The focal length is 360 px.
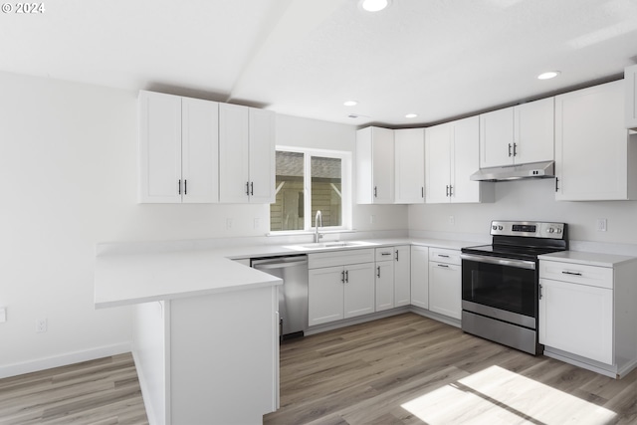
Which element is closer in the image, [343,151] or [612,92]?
[612,92]

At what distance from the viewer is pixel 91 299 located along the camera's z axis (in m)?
3.13

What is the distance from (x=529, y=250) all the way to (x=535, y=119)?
48.2 inches

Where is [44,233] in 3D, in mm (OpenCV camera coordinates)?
(-2236, 170, 2922)

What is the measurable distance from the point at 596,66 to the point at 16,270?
15.5 ft

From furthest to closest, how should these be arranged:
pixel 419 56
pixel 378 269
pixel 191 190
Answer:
pixel 378 269
pixel 191 190
pixel 419 56

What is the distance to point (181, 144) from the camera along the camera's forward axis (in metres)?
3.14

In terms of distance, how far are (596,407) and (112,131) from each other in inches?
165

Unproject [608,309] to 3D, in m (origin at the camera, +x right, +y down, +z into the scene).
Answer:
(2.16, 0.72, 2.66)

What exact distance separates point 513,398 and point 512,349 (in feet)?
3.03

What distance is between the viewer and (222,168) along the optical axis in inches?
131

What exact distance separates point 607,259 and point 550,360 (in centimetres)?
95

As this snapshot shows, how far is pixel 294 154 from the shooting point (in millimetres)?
4281

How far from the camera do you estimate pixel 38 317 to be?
2.92 metres

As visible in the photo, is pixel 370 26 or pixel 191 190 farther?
pixel 191 190

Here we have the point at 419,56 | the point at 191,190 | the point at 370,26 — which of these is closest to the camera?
the point at 370,26

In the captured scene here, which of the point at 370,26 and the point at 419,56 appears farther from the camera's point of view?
the point at 419,56

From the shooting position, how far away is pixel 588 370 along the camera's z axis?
2.81 m

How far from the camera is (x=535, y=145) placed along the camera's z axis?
3.33 metres

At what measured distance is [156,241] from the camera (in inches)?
132

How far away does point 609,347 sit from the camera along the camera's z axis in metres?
2.66

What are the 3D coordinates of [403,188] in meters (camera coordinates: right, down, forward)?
(1.07, -0.30, 4.49)

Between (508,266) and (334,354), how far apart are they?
1752mm
